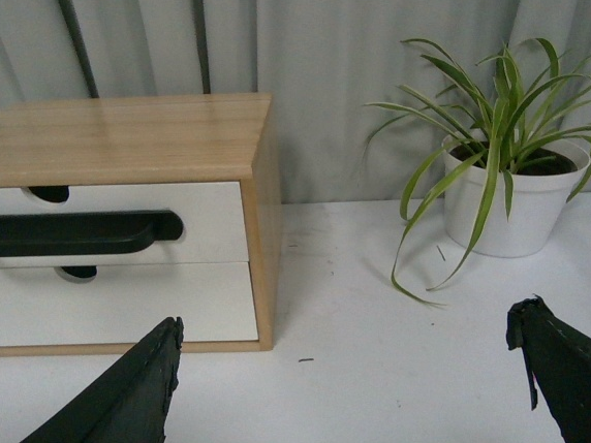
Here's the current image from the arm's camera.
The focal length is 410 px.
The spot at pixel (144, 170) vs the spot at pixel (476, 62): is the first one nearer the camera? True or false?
true
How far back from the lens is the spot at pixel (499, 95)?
about 57cm
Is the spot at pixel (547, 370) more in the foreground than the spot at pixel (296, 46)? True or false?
true
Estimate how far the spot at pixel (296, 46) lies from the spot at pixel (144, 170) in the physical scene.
about 34cm
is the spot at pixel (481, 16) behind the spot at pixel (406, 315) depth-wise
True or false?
true
